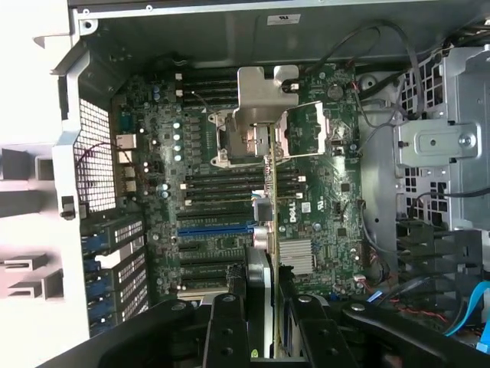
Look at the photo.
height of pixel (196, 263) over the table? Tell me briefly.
Its height is 1.8 centimetres.
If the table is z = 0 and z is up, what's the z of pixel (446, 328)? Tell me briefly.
It's 8.8 centimetres up.
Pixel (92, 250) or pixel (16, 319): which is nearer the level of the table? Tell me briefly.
Pixel (16, 319) is lower.
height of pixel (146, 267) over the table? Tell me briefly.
Its height is 2.2 centimetres.
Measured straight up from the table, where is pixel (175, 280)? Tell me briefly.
It's 1.6 centimetres up.
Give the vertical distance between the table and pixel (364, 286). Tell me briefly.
It's 1.7 centimetres up.
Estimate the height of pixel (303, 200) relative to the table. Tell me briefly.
It's 1.5 centimetres up.
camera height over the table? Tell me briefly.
The camera is at 40.6 centimetres.
